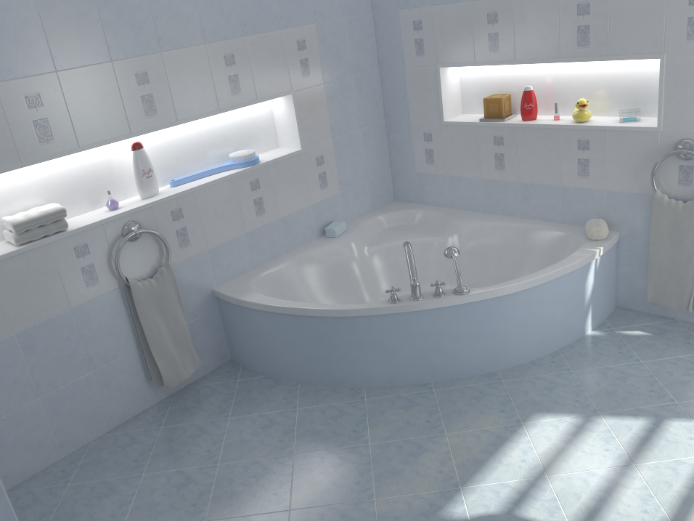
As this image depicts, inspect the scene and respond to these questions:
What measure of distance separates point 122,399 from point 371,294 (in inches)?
59.9

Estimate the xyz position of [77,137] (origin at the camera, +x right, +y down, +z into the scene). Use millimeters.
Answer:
(-1173, -534, 2808)

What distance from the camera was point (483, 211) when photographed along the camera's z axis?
13.0ft

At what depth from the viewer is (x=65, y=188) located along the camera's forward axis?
300 centimetres

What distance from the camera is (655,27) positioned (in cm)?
292

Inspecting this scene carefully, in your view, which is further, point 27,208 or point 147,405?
point 147,405

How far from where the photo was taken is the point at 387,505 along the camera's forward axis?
2.44m

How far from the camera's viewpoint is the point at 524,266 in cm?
371

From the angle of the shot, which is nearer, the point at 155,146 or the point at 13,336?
the point at 13,336

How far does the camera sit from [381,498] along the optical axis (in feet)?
8.13

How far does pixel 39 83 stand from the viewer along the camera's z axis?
2.66 metres

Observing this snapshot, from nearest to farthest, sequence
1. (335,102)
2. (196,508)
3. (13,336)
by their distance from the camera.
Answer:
(196,508) → (13,336) → (335,102)

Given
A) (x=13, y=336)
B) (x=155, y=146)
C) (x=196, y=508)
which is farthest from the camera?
(x=155, y=146)

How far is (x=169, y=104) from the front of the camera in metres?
3.10

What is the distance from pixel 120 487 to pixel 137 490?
9 centimetres

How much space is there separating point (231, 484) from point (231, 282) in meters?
1.17

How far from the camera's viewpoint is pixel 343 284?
3843 millimetres

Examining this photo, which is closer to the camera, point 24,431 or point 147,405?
point 24,431

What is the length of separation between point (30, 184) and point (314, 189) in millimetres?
1575

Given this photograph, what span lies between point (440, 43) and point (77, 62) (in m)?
2.00

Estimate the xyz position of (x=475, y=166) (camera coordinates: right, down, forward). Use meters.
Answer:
(0.77, -0.57, 3.88)

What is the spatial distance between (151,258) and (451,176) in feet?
6.25

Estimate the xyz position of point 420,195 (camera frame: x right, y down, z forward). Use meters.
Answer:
(0.49, -0.43, 4.26)
